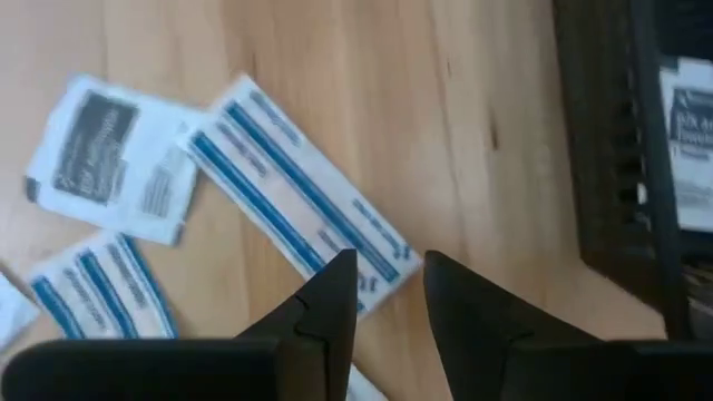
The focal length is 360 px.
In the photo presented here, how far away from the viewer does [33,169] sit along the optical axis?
0.424ft

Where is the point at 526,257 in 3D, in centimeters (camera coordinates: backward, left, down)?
(-12.9, -6.0, 2.0)

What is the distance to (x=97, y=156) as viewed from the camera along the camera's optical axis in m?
0.129

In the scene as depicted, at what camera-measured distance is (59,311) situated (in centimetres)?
12.7

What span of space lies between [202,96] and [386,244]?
0.281 feet

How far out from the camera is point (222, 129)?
0.427 feet

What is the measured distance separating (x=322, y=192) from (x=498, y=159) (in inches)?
2.54

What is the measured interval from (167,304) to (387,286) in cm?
7.8

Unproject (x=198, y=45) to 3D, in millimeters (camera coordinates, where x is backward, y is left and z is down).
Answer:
(-133, 58, -58)

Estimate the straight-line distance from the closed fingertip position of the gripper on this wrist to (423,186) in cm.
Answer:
3.4

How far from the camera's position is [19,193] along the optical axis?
0.129 metres

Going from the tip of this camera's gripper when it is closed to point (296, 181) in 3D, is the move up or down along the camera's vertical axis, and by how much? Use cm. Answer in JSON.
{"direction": "up", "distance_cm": 2.6}

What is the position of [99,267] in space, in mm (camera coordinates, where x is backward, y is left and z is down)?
(-128, 92, 24)

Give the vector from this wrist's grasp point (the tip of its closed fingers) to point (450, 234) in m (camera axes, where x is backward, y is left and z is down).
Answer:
(-0.020, -0.023, -0.007)

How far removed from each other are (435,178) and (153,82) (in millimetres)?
109

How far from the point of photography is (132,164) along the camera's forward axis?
0.129 m

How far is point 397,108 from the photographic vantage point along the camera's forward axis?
13.2 centimetres

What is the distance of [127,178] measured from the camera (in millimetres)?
129

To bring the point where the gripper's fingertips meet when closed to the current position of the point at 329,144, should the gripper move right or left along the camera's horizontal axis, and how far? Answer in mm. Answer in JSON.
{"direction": "left", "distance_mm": 21}

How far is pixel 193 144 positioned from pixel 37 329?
3.35 inches

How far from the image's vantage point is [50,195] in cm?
12.9
